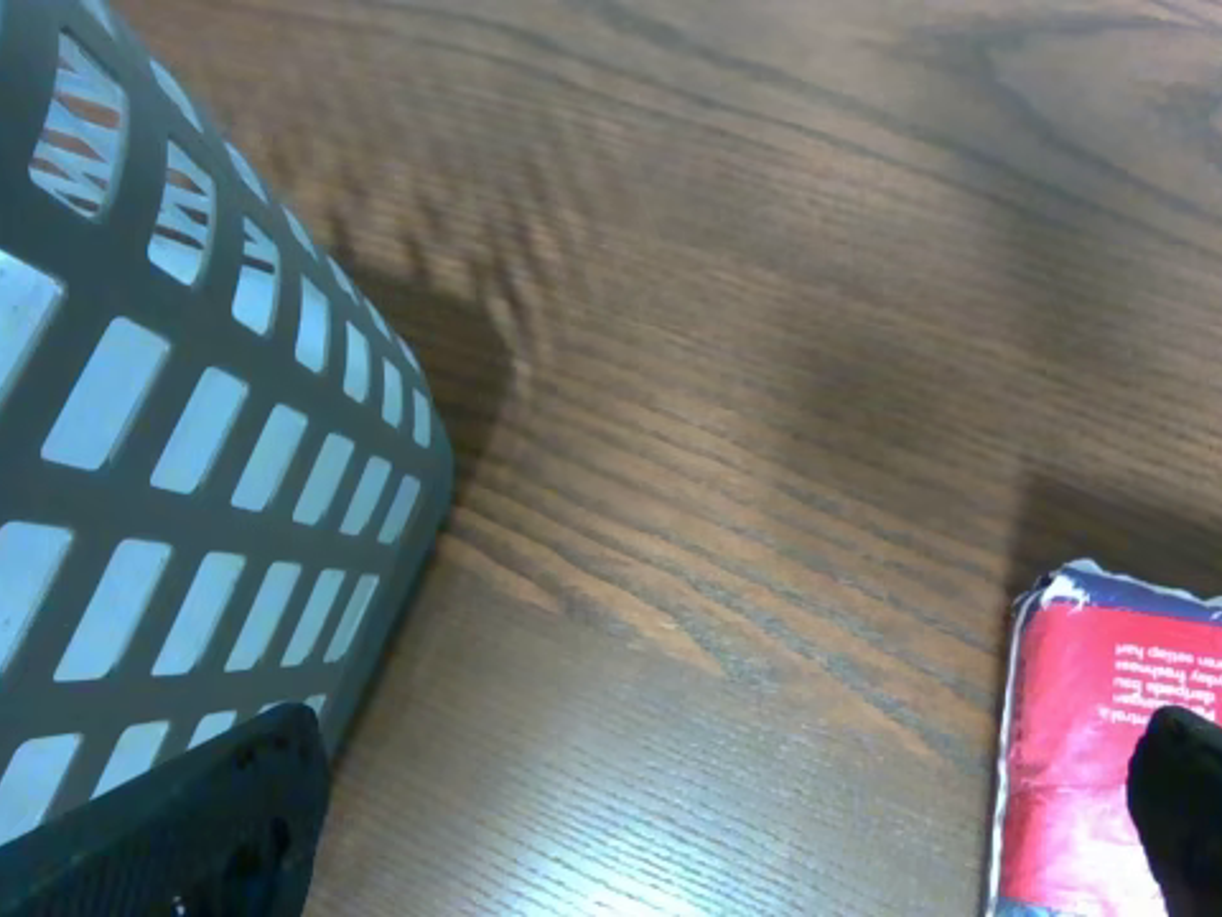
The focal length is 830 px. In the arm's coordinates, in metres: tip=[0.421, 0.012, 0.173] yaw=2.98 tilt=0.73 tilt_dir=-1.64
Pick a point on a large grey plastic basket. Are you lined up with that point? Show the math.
Large grey plastic basket: pixel (179, 447)
Spot straight below the gripper: (768, 711)
Gap right in the image ≈ -0.103 m
Gap up in the image ≈ 0.049 m
Image right, in the arm's axes = (cos(yaw), sin(yaw)) = (cos(2.98), sin(2.98)) = (-0.987, 0.161)
Image up, in the arm's axes = (-sin(yaw), cos(yaw)) = (-0.161, -0.987)
Move = gap right × image right + gap up × image up = -0.103 × (-0.987, 0.161) + 0.049 × (-0.161, -0.987) = (0.094, -0.065) m
Target = tip + move = (0.421, 0.012) + (0.094, -0.065) = (0.515, -0.053) m
Length of the move = √(0.094² + (-0.065)²) = 0.114 m
Lined up (within 0.02 m)? 0.114 ≥ 0.02, so no
